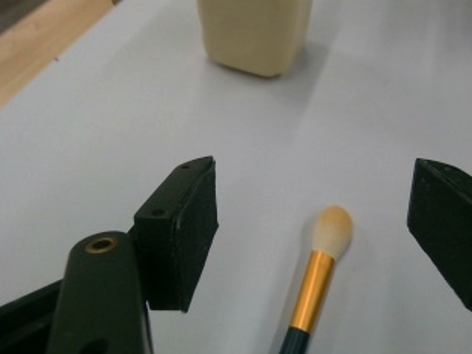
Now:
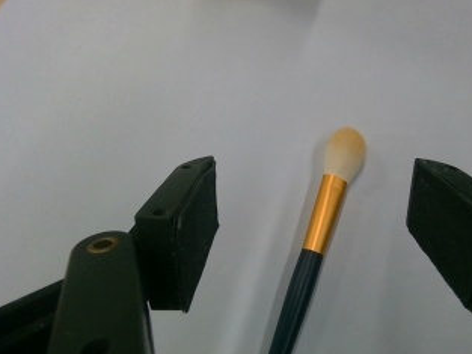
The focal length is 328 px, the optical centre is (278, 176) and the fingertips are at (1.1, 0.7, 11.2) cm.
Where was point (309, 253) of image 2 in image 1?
[296, 331]
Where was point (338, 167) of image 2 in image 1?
[326, 244]
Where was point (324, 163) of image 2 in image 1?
[313, 240]
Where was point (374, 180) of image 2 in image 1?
[361, 258]
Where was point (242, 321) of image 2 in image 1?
out of view
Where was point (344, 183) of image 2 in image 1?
[332, 259]
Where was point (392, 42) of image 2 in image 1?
[377, 128]
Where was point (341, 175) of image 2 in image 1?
[329, 252]
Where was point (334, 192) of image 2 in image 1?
[321, 268]
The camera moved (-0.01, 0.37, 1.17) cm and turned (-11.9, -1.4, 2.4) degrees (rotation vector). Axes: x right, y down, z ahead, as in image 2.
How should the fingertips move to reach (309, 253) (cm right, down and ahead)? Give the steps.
Match in image 1: (296, 331)
Lens distortion: small
With the camera's turn undone = (296, 331) rotated by (11.9, 1.4, -2.4) degrees = (307, 253)
Shift in x = 307 - 309 = -2 px, too small to triangulate
Depth by eye: about 17.6 cm
Right of the camera = (x - centre x) * depth / focal length = (309 - 278) * 17.6 / 328 = 1.7 cm
Down from the camera = (y - centre y) * depth / focal length = (253 - 176) * 17.6 / 328 = 4.1 cm
Offset = (right, down, depth) - fingertips = (1.7, 4.1, 17.6) - (1.1, 0.7, 11.2) = (0.6, 3.4, 6.4) cm
Between the fingers? no
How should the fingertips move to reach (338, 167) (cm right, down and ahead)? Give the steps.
Match in image 1: (326, 244)
Lens distortion: small
With the camera's turn undone = (326, 244) rotated by (11.9, 1.4, -2.4) degrees = (335, 173)
Shift in y = 173 - 167 = 6 px, too small to triangulate
Depth by eye: about 19.3 cm
Right of the camera = (x - centre x) * depth / focal length = (338 - 278) * 19.3 / 328 = 3.5 cm
Down from the camera = (y - centre y) * depth / focal length = (167 - 176) * 19.3 / 328 = -0.5 cm
Offset = (right, down, depth) - fingertips = (3.5, -0.5, 19.3) - (1.1, 0.7, 11.2) = (2.4, -1.2, 8.1) cm
Between the fingers? no
